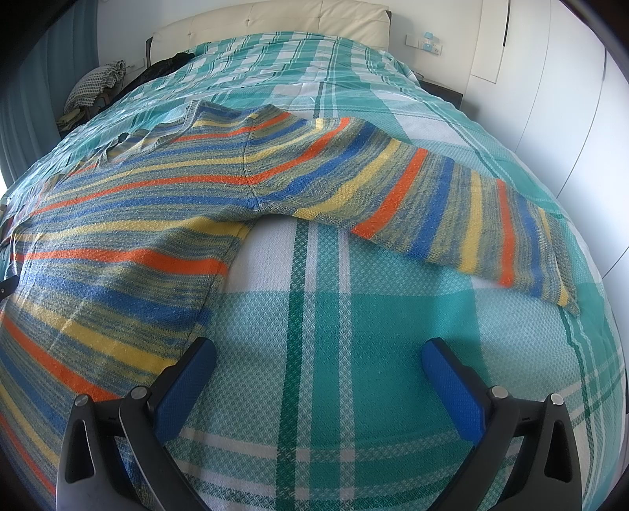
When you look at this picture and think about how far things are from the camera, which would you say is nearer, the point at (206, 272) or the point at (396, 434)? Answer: point at (396, 434)
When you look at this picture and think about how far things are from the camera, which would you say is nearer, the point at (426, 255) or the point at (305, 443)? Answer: point at (305, 443)
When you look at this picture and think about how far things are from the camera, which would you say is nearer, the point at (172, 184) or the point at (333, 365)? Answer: point at (333, 365)
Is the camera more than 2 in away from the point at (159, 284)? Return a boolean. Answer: True
